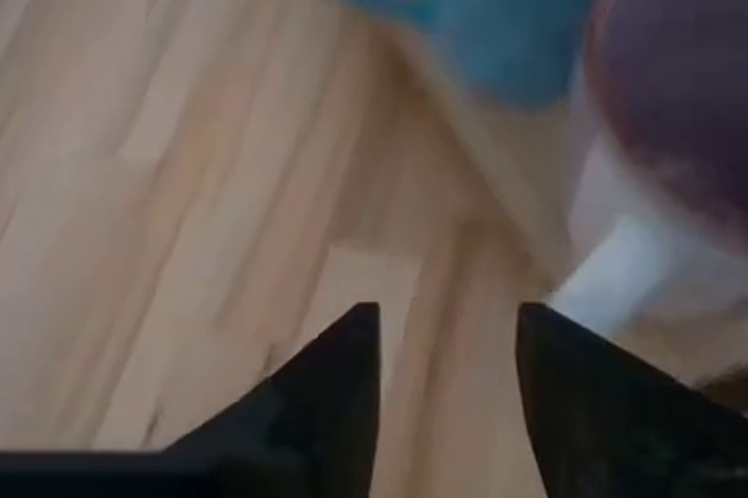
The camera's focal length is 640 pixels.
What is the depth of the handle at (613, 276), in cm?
14.2
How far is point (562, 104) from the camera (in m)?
0.243
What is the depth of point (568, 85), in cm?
23.0
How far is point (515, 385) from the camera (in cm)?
25.6
